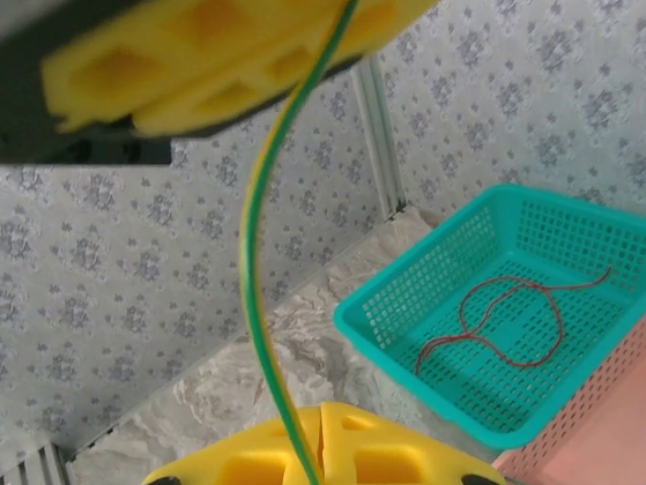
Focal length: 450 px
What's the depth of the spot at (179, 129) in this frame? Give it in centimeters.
About 7.0 cm.
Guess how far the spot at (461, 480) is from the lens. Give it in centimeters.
Maybe 6.1 cm.
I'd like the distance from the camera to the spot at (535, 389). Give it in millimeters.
That's 518 mm.
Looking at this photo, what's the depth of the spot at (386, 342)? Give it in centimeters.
The camera is 60.9 cm from the spot at (386, 342).
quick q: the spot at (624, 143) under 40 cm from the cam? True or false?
False.
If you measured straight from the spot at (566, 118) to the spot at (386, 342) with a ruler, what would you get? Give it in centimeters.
36.5 cm
